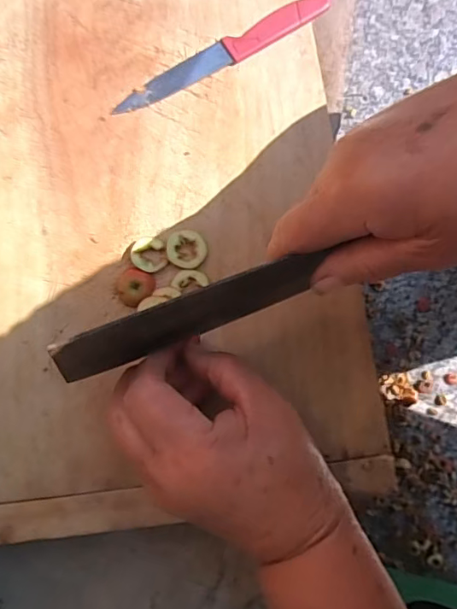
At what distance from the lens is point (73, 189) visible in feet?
1.07

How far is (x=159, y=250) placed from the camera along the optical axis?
32.4cm

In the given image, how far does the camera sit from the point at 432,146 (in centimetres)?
20.2

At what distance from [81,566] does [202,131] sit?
29.1 centimetres

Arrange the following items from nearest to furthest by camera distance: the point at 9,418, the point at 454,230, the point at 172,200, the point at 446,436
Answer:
the point at 454,230 → the point at 9,418 → the point at 172,200 → the point at 446,436

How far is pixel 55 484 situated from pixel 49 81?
0.864ft

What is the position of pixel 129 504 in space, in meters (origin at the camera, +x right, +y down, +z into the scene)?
(-0.059, 0.117, 0.299)

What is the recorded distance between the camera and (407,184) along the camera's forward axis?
20.3 centimetres

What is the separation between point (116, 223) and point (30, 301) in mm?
74

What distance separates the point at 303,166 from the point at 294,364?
13.4 cm

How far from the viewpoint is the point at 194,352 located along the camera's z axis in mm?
284

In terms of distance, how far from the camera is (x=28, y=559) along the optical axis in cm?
31.3

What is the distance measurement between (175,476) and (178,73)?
26.5cm

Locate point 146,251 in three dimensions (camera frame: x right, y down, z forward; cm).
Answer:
(-5.3, -3.4, 32.1)

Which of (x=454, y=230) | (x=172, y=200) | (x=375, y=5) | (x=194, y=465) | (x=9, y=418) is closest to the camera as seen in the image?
(x=454, y=230)

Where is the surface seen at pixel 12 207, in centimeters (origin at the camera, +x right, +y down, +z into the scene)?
(-14.1, -6.3, 31.9)

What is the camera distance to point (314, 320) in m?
0.33

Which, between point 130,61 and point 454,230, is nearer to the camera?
point 454,230

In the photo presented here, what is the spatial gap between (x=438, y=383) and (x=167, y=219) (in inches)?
14.56

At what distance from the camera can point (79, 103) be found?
1.105 feet

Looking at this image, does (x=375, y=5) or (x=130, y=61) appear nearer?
(x=130, y=61)

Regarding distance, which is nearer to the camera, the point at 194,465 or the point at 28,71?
the point at 194,465

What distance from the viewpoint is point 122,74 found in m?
0.34
